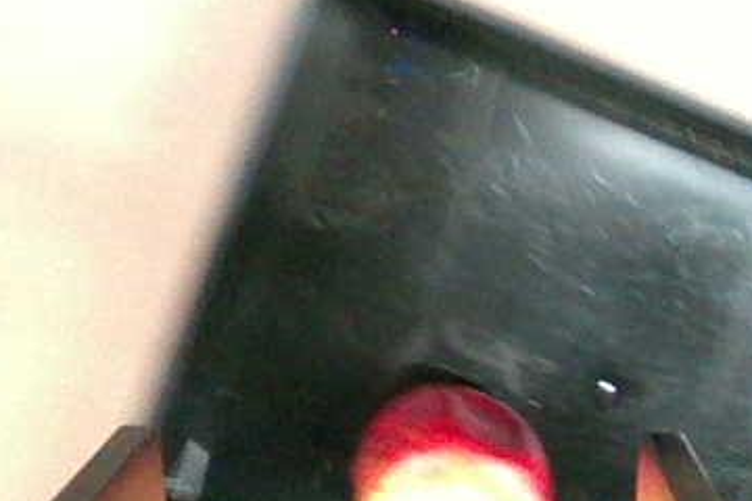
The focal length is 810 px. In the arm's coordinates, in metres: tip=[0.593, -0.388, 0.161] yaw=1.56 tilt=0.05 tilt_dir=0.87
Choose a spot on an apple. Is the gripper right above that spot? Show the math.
Apple: at (452, 472)
Spot straight below the gripper: (409, 271)
Offset right in the picture ≈ 0.014 m
Offset up in the picture ≈ -0.056 m
Picture right, in the arm's axes = (cos(yaw), sin(yaw)) = (cos(1.56), sin(1.56)) = (0.011, 1.000)
Picture up, in the arm's axes = (-sin(yaw), cos(yaw)) = (-1.000, 0.011)
Move = offset right × picture right + offset up × picture up = 0.014 × (0.011, 1.000) + (-0.056) × (-1.000, 0.011) = (0.056, 0.013) m
Target = tip + move = (0.593, -0.388) + (0.056, 0.013) = (0.649, -0.375) m
Distance to move = √(0.056² + 0.013²) = 0.057 m
Lined up (within 0.02 m)? 0.057 ≥ 0.02, so no
